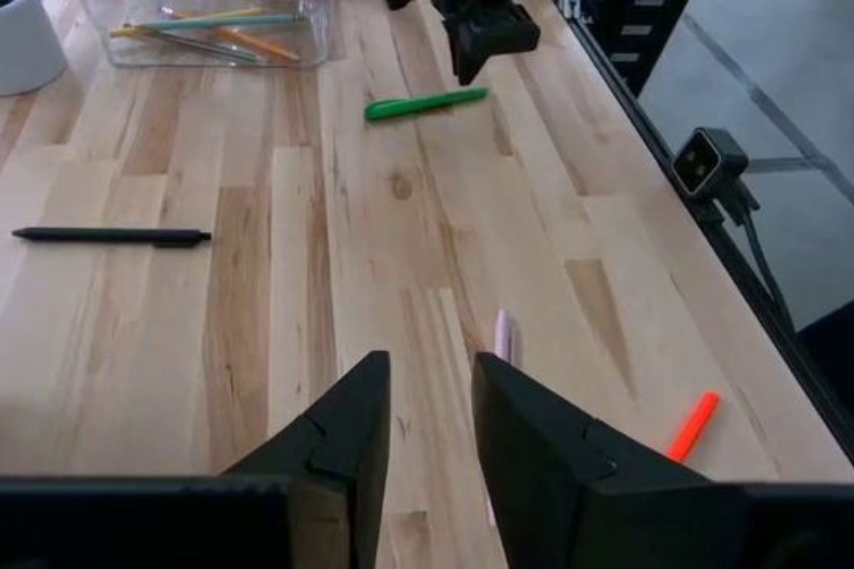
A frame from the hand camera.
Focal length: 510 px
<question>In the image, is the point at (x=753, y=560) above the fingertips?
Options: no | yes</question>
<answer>no</answer>
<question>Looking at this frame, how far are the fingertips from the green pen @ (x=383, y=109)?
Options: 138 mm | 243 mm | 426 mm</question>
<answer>426 mm</answer>
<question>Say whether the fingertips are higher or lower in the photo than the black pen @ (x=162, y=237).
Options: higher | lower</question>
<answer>lower</answer>
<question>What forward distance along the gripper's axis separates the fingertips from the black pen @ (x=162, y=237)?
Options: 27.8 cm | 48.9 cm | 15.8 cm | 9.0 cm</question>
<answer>27.8 cm</answer>
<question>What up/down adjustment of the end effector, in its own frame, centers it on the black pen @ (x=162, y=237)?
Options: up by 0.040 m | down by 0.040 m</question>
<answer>down by 0.040 m</answer>
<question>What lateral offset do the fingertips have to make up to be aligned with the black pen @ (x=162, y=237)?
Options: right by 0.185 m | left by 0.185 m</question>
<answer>left by 0.185 m</answer>
